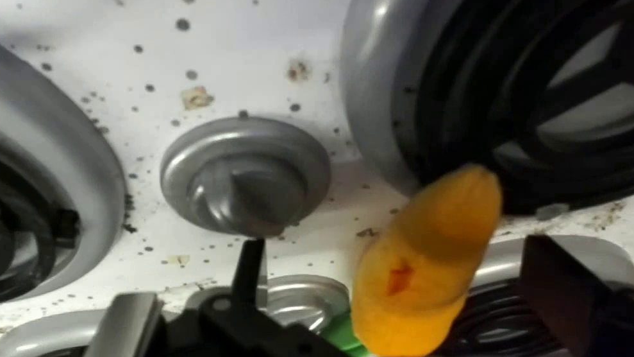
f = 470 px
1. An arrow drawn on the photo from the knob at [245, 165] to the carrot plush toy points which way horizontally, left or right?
Right
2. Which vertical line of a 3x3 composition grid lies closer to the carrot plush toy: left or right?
Right
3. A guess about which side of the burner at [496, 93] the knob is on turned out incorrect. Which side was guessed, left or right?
Right
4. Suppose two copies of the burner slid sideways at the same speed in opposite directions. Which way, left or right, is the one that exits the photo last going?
Left
